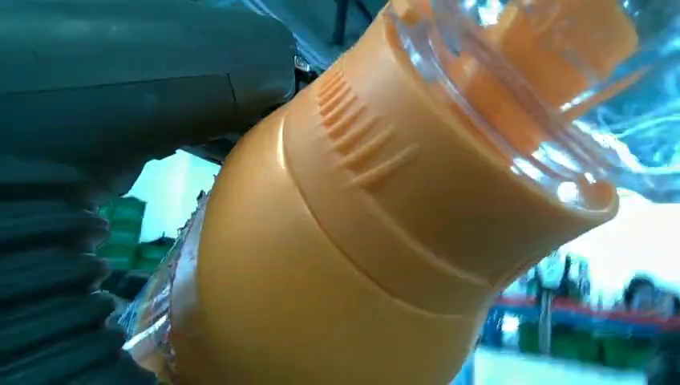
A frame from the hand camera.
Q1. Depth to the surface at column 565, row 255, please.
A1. The surface at column 565, row 255 sits about 4.02 metres away.

